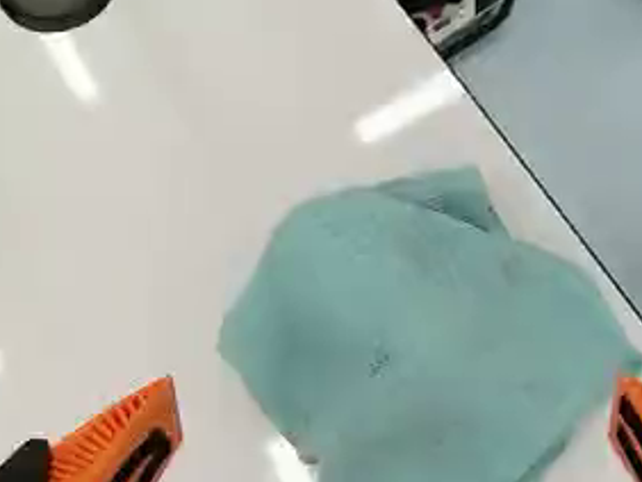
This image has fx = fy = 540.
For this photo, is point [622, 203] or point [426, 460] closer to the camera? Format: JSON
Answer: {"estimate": "point [426, 460]"}
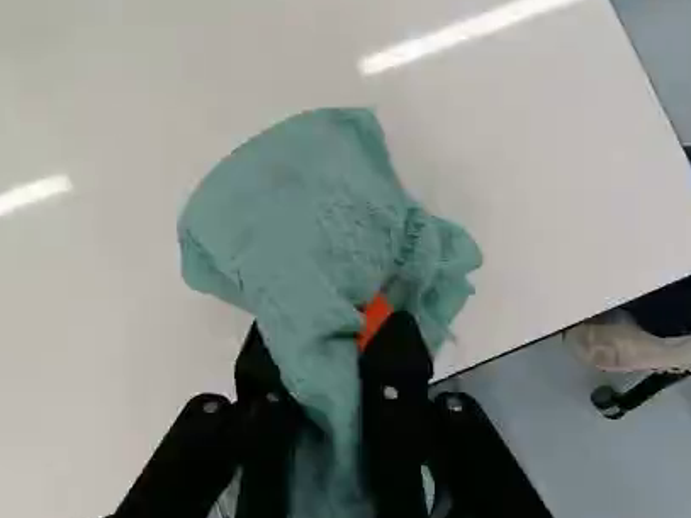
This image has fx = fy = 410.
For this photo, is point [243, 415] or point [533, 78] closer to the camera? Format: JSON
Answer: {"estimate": "point [243, 415]"}
